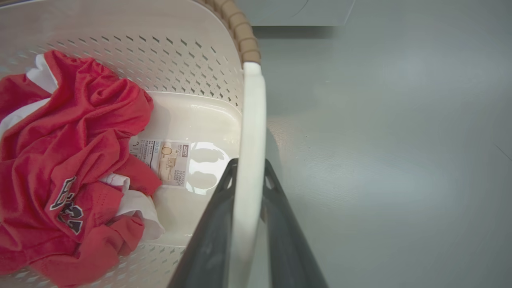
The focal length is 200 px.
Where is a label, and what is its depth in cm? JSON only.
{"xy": [162, 153], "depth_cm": 22.7}
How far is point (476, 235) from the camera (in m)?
0.192
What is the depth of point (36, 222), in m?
0.141
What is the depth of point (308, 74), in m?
0.233
